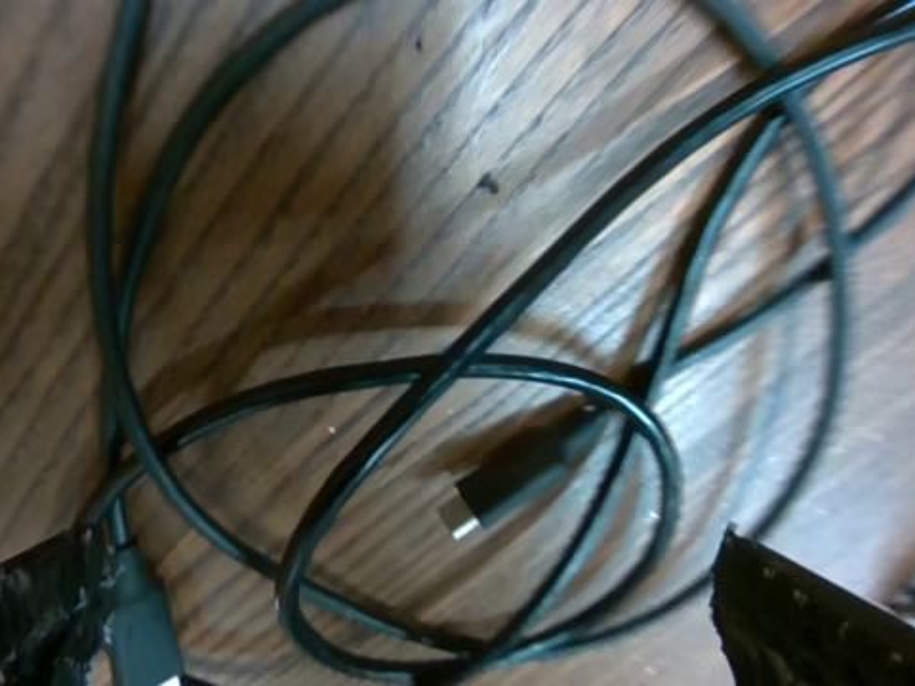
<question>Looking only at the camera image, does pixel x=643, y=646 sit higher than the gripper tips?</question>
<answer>No.</answer>
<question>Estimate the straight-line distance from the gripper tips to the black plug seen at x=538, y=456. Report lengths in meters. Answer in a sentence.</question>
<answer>I estimate 0.050 meters.</answer>
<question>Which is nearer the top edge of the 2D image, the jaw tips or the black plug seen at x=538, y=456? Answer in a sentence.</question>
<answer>The black plug seen at x=538, y=456 is closer to the top edge than the jaw tips.</answer>
